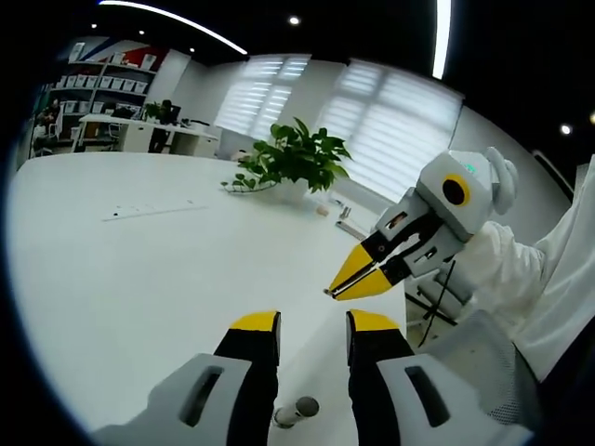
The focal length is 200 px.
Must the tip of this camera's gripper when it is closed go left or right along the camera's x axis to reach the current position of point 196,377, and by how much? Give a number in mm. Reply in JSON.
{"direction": "left", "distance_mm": 42}

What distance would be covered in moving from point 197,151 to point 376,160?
2.52 meters

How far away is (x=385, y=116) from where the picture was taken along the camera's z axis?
2.07 meters

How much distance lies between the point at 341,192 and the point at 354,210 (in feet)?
3.35

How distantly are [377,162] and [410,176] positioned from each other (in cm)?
42.5

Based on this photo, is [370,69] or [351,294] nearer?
[351,294]

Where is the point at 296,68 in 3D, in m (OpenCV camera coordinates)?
(-0.238, -2.644, 2.504)

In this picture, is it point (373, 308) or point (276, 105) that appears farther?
point (276, 105)

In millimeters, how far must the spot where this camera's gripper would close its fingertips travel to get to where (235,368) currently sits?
71

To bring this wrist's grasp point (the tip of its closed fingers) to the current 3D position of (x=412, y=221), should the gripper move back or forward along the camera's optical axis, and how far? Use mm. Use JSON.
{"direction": "forward", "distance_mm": 52}

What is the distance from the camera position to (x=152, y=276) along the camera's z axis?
20.7 centimetres

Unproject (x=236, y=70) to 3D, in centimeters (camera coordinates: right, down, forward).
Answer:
(-161.0, -342.0, 307.0)

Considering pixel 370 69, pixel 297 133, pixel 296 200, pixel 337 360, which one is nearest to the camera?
pixel 337 360

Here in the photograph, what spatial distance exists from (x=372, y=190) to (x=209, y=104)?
3.95 metres

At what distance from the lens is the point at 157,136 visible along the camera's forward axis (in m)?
2.22

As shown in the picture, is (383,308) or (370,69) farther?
(370,69)

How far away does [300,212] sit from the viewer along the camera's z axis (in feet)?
2.63

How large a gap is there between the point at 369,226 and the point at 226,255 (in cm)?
94.8

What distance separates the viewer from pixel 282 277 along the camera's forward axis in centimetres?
36.1

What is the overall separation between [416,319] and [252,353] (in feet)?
7.18

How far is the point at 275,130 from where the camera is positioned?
754 mm

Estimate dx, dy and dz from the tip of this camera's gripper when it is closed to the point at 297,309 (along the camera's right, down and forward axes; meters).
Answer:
(-0.023, 0.075, 0.182)

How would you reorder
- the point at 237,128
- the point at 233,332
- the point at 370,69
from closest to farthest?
the point at 233,332, the point at 370,69, the point at 237,128

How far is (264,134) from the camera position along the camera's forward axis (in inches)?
110.65

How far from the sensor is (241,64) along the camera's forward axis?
3022mm

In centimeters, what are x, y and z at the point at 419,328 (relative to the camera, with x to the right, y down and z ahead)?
(112.3, 104.4, 160.8)

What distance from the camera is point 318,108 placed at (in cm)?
240.4
